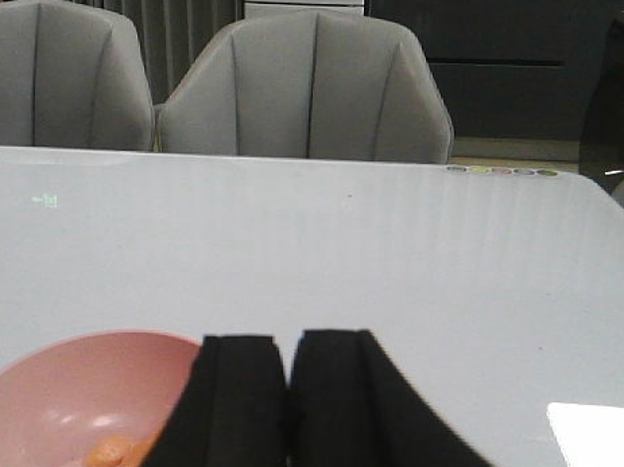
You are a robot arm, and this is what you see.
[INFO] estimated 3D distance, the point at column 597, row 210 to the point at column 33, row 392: 24.5 inches
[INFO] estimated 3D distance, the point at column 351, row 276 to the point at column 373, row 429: 19.6 inches
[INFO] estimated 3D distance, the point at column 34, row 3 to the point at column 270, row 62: 17.6 inches
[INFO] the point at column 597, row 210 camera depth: 29.8 inches
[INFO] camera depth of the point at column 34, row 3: 46.0 inches
